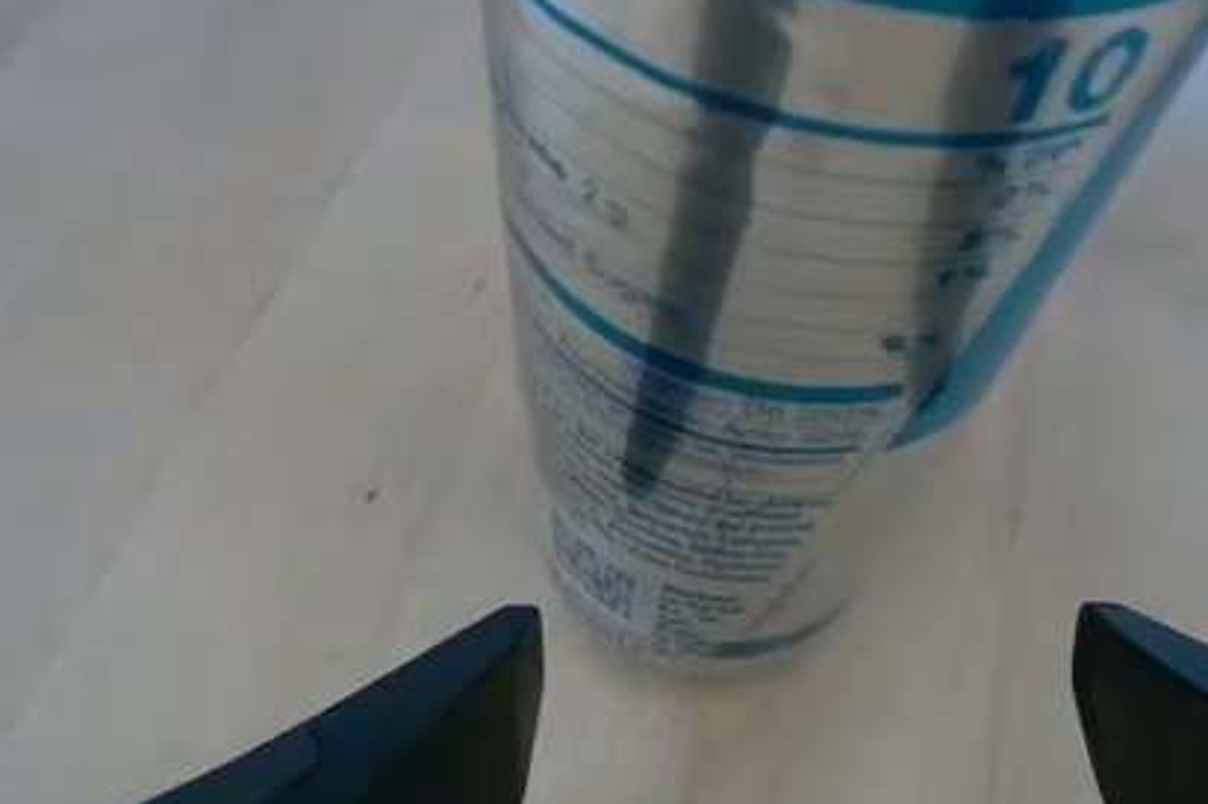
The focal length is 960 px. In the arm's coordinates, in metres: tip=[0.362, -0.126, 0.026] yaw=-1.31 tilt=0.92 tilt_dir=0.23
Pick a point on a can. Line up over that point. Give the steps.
Can: pixel (826, 125)
Going straight down, the gripper lands at: (766, 741)
Error right in the image ≈ -0.005 m, ignoring height (the point only appears right of the landing spot because of the viewpoint)
Error up in the image ≈ 0.010 m
Image right, in the arm's axes = (cos(yaw), sin(yaw)) = (cos(-1.31), sin(-1.31)) = (0.258, -0.966)
Image up, in the arm's axes = (-sin(yaw), cos(yaw)) = (0.966, 0.258)
Move = error right × image right + error up × image up = -0.005 × (0.258, -0.966) + 0.010 × (0.966, 0.258) = (0.008, 0.007) m
Target = tip + move = (0.362, -0.126) + (0.008, 0.007) = (0.370, -0.119) m
Length of the move = √(0.008² + 0.007²) = 0.011 m
Lined up already (within 0.02 m)? 0.011 < 0.02, so yes
